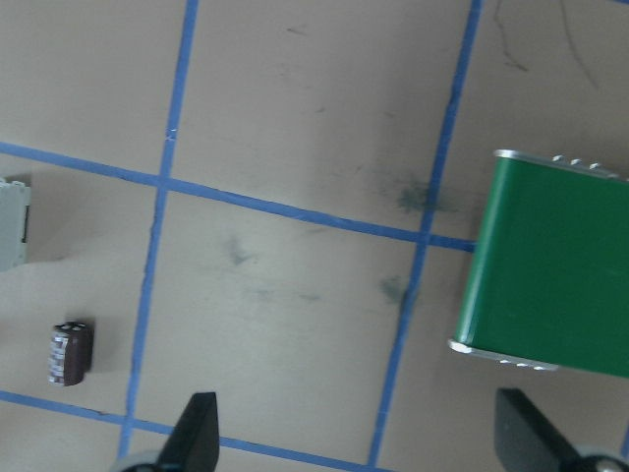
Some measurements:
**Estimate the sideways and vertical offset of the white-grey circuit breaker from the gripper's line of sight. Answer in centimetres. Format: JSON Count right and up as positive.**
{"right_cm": -27.5, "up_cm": 7.2}

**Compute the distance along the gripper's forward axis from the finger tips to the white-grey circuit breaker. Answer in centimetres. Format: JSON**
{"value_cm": 24.1}

